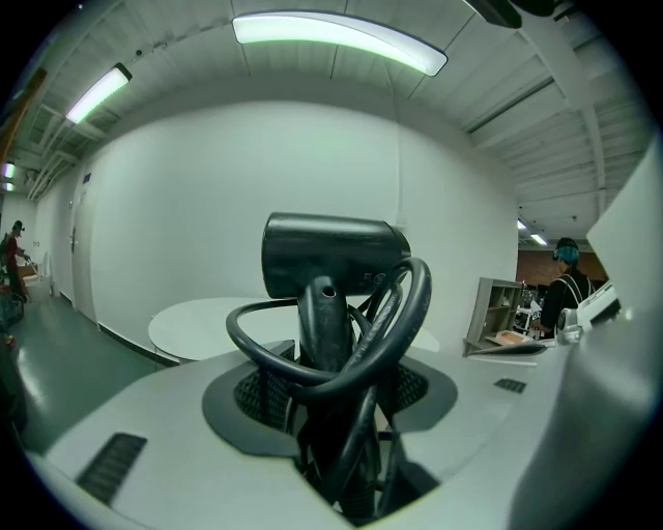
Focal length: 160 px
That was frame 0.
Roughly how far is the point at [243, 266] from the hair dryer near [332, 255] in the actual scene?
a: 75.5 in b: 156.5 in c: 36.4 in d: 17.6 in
c: 36.4 in
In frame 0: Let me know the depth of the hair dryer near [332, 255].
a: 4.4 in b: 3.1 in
a: 4.4 in
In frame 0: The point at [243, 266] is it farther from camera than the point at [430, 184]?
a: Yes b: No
b: No
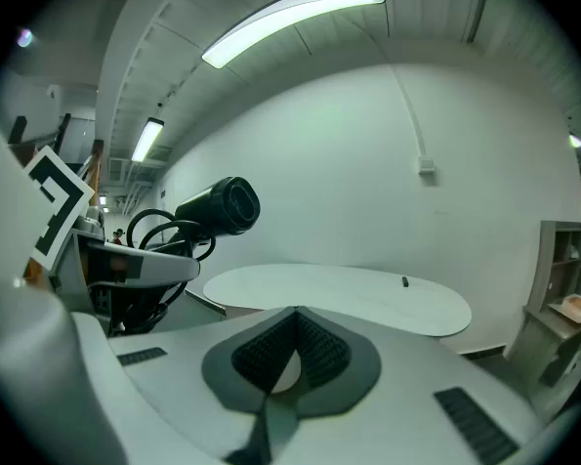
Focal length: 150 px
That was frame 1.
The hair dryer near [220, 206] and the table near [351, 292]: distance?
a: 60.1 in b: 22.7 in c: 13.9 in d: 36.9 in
b: 22.7 in
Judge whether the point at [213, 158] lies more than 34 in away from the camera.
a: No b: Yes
b: Yes
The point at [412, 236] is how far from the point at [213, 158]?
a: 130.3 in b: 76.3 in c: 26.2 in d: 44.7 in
b: 76.3 in
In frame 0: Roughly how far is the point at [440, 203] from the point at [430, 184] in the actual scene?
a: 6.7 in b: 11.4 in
a: 6.7 in
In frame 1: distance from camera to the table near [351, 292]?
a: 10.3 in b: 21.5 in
b: 21.5 in
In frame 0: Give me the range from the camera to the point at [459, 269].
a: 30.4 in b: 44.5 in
b: 44.5 in
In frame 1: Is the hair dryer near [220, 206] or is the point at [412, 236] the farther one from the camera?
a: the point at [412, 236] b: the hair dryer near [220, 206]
a: the point at [412, 236]
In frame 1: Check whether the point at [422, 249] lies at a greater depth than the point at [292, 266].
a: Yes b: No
b: No
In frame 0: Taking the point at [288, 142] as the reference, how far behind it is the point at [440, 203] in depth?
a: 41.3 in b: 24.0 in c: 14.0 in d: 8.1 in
d: 8.1 in
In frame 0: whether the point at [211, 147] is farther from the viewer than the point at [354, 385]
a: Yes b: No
a: Yes
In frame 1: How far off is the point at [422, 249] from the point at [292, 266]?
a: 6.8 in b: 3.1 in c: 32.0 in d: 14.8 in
c: 32.0 in
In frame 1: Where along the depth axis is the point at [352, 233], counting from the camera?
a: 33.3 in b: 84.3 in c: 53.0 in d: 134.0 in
a: 33.3 in
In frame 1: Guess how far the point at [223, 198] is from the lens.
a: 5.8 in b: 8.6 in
a: 5.8 in
